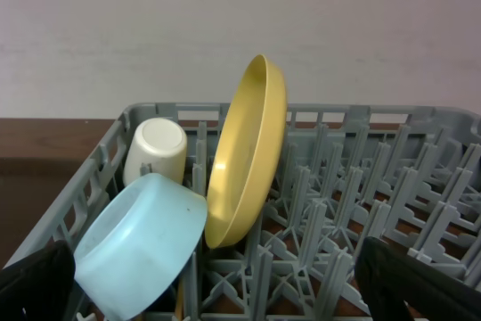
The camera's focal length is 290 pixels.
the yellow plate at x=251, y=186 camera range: 19.4cm.
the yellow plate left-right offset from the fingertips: Right by 2.7cm.
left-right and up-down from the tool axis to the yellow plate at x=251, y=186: Right by 2.7cm, down by 2.6cm.
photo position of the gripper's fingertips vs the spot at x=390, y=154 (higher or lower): Lower.
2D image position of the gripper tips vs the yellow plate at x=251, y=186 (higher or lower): Lower.
